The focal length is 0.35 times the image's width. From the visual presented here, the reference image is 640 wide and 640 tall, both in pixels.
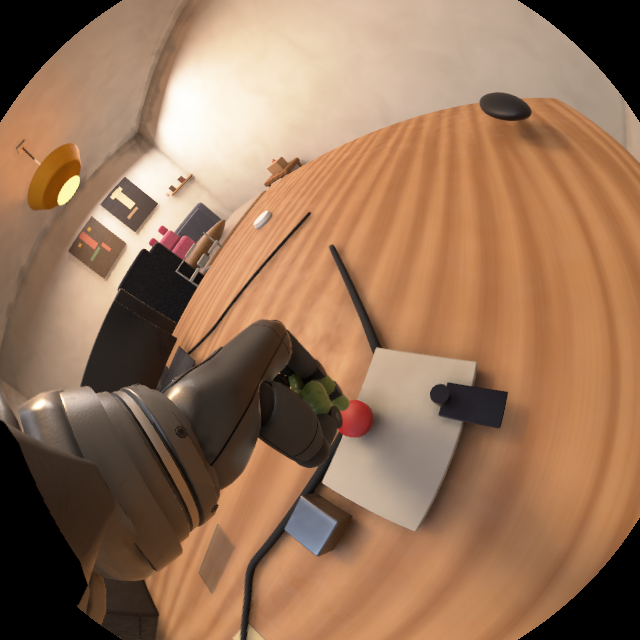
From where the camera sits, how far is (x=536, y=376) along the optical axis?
0.135 metres

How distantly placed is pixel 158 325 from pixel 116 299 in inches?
7.89

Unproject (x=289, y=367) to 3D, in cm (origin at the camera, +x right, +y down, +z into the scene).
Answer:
(-2.3, 3.6, 17.0)

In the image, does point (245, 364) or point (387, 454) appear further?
point (387, 454)

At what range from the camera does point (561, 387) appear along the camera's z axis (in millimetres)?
112

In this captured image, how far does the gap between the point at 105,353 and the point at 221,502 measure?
0.469m

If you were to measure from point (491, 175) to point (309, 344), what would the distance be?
445 mm

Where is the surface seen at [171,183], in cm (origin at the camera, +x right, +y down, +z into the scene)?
(-241.1, -221.6, 265.5)

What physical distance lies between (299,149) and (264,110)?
61.5 cm

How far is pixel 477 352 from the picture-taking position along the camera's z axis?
18.6 centimetres

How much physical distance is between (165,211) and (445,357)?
3.967m

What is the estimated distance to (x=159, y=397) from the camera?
5.8 cm

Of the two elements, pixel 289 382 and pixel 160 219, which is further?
pixel 160 219

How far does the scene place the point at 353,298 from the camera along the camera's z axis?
1.026 feet

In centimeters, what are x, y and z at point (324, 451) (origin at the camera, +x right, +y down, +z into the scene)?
(0.2, 7.2, 10.9)

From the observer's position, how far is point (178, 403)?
0.213 feet

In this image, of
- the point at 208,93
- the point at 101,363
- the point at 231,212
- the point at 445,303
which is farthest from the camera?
the point at 231,212

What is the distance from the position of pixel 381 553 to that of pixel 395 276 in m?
0.339

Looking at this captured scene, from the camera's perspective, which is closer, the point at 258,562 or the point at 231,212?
the point at 258,562

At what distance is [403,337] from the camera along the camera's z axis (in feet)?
0.820

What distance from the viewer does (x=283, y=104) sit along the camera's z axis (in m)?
1.484

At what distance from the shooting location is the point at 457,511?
12.1cm

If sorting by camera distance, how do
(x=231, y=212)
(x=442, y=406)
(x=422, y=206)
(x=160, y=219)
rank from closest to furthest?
(x=442, y=406) < (x=422, y=206) < (x=160, y=219) < (x=231, y=212)
